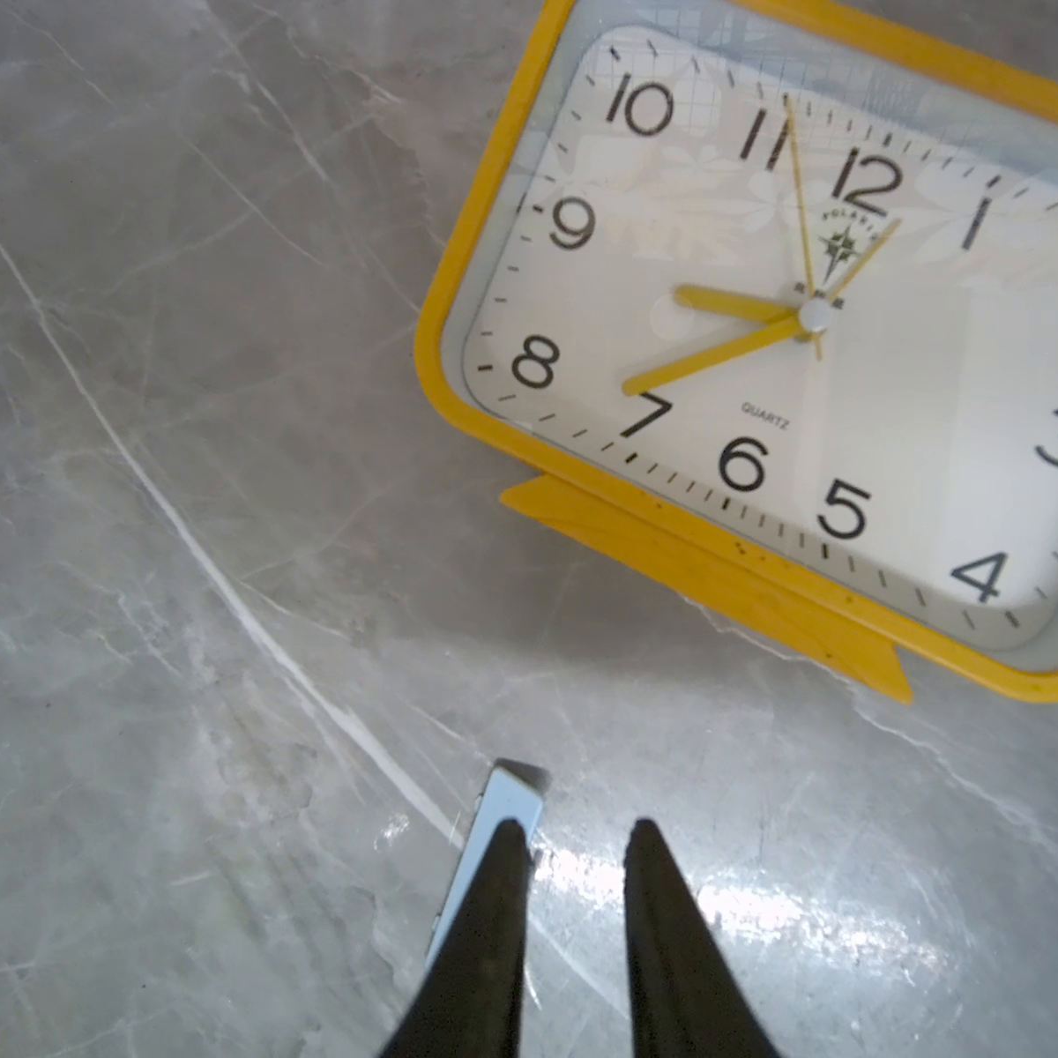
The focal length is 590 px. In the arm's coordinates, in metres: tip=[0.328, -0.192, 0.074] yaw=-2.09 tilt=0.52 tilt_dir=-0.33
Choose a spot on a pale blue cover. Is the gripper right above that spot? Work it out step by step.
Pale blue cover: at (508, 792)
Going straight down, the gripper lands at: (597, 736)
Offset right in the picture ~ -0.024 m
Offset up in the picture ~ -0.015 m
Picture right, in the arm's axes = (cos(yaw), sin(yaw)) = (cos(-2.09), sin(-2.09)) = (-0.496, -0.868)
Picture up, in the arm's axes = (-sin(yaw), cos(yaw)) = (0.868, -0.496)
Move = offset right * picture right + offset up * picture up = -0.024 * (-0.496, -0.868) + (-0.015) * (0.868, -0.496) = (-0.001, 0.028) m
Target = tip + move = (0.328, -0.192) + (-0.001, 0.028) = (0.327, -0.164) m
Distance to move = sqrt((-0.001)**2 + 0.028**2) = 0.028 m
Lined up (within 0.02 m)? 0.028 >= 0.02, so no
